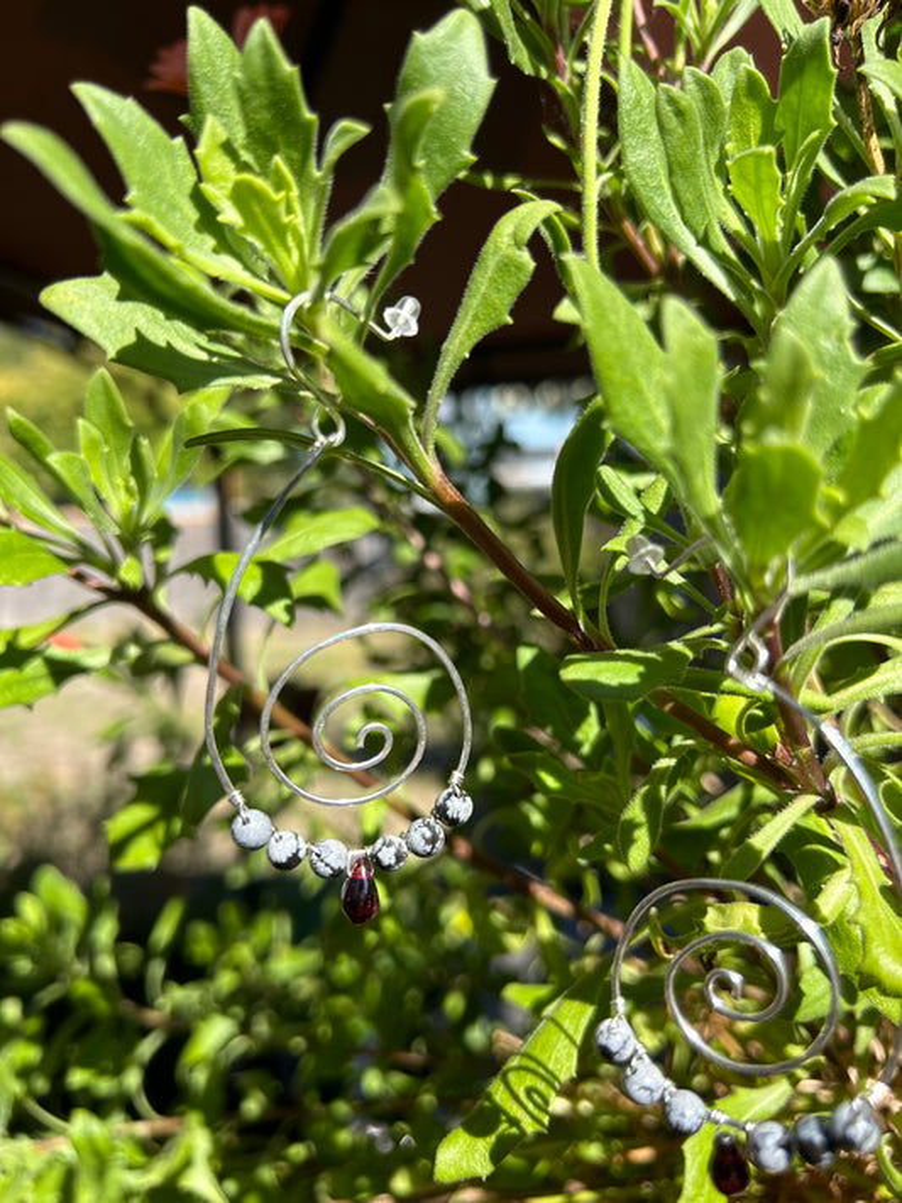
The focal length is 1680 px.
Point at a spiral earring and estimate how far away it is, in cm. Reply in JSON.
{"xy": [251, 816], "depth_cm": 19.6}
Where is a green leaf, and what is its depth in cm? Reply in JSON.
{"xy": [655, 384], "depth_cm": 16.0}
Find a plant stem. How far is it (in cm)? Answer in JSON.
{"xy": [506, 560], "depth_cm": 17.9}
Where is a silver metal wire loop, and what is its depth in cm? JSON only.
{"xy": [733, 975], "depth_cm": 18.3}
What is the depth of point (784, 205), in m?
0.20
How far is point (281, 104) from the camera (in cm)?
17.1
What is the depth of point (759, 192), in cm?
19.0
